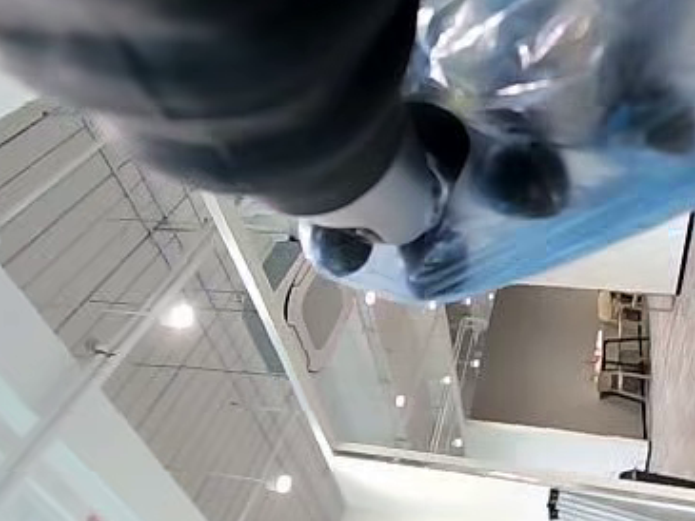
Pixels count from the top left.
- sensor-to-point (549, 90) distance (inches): 3.4
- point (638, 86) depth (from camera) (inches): 3.1
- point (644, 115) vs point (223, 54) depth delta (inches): 1.4
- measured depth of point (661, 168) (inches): 3.2
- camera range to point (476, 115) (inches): 3.6
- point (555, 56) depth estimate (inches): 3.4
